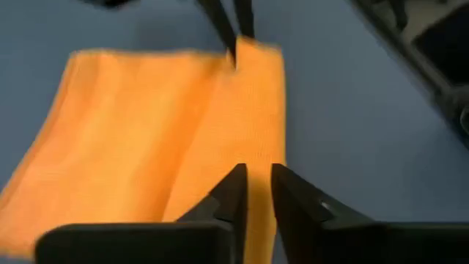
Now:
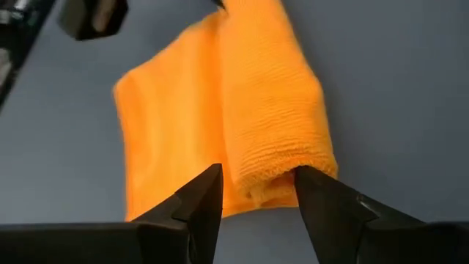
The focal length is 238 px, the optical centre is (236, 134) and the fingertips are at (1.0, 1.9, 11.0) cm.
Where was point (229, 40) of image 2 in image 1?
[227, 92]
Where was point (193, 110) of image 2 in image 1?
[155, 133]
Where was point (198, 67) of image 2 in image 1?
[182, 95]
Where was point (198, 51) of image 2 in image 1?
[190, 80]
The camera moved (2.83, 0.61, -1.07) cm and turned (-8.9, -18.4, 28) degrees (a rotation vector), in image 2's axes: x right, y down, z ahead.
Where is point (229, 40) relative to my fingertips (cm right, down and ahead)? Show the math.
In image 1: (227, 92)
Lens distortion: small
With the camera's turn undone = (227, 92) rotated by (8.9, 18.4, -28) degrees = (274, 43)
Disparity in x = 274 - 229 = 45 px
Pixels from centre = 274 - 236 = 38 px
Depth = (focal length * move right - pixels from centre * move ahead) / disparity = (238 * 2.83 - 38 * (-1.07)) / 45 = (673.54 - (-40.66)) / 45 = 714.2 / 45 = 15.9 cm
Right of the camera = (x - centre x) * depth / focal length = (229 - 236) * 15.9 / 238 = -0.5 cm
Down from the camera = (y - centre y) * depth / focal length = (40 - 134) * 15.9 / 238 = -6.3 cm
Offset = (right, down, depth) - fingertips = (-0.5, -6.3, 15.9) - (1.0, 1.9, 11.0) = (-1.5, -8.2, 4.9) cm
Would closing now pinch that exact spot? no
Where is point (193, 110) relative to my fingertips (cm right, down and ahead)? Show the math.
In image 1: (155, 133)
Lens distortion: small
With the camera's turn undone = (155, 133) rotated by (8.9, 18.4, -28) degrees = (231, 116)
Disparity in x = 231 - 193 = 38 px
Pixels from centre = 231 - 236 = -5 px
Depth = (focal length * move right - pixels from centre * move ahead) / disparity = (238 * 2.83 - (-5) * (-1.07)) / 38 = (673.54 - 5.35) / 38 = 668.19 / 38 = 17.6 cm
Right of the camera = (x - centre x) * depth / focal length = (193 - 236) * 17.6 / 238 = -3.2 cm
Down from the camera = (y - centre y) * depth / focal length = (110 - 134) * 17.6 / 238 = -1.8 cm
Offset = (right, down, depth) - fingertips = (-3.2, -1.8, 17.6) - (1.0, 1.9, 11.0) = (-4.2, -3.7, 6.6) cm
Would closing now pinch that exact spot? no
